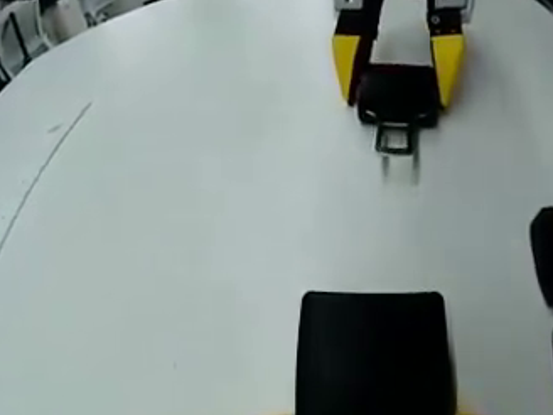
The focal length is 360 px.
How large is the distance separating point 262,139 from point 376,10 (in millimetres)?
124

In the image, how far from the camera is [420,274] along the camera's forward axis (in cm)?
14.5

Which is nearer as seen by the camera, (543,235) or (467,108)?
(543,235)

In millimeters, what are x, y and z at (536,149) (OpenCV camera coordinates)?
(158, -42, 177)

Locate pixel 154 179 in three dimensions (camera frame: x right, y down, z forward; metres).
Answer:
(-0.084, -0.020, 0.233)

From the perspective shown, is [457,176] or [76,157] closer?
[457,176]

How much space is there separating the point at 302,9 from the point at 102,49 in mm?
352

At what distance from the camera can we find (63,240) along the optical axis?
0.222 metres

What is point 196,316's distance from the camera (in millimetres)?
159

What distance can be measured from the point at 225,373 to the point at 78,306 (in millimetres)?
106

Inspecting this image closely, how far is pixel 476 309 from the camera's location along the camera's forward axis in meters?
0.128

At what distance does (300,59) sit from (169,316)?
23.6 centimetres

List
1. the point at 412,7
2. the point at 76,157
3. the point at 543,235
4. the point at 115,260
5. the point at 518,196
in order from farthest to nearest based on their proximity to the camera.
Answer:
the point at 412,7 → the point at 76,157 → the point at 115,260 → the point at 518,196 → the point at 543,235

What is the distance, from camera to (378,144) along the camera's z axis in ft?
0.647

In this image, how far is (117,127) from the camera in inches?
11.80

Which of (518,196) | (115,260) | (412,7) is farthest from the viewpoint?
(412,7)

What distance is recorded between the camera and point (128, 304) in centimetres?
17.3

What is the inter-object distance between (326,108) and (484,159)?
0.364 ft

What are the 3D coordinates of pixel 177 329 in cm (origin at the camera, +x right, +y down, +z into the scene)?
(-4.9, 5.5, 15.7)

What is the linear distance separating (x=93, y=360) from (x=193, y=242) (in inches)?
3.31

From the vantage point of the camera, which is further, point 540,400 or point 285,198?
point 285,198

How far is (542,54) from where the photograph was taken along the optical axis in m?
0.255

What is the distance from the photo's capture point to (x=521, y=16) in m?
0.324
